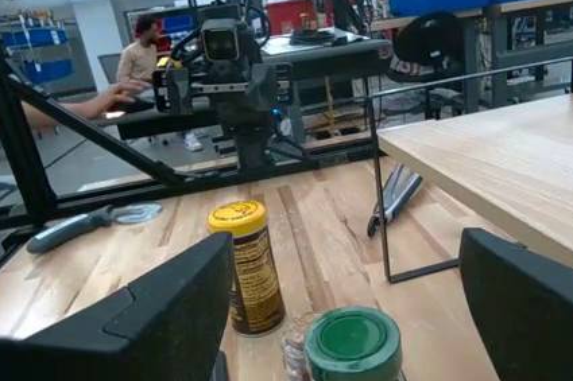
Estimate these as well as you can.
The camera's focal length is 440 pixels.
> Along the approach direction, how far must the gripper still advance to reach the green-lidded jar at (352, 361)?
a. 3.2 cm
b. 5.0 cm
b
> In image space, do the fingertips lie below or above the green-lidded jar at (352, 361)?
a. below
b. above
b
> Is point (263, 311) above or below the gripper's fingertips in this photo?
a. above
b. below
b
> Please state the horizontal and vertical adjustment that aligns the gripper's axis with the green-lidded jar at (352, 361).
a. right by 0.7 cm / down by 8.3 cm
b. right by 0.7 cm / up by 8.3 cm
a
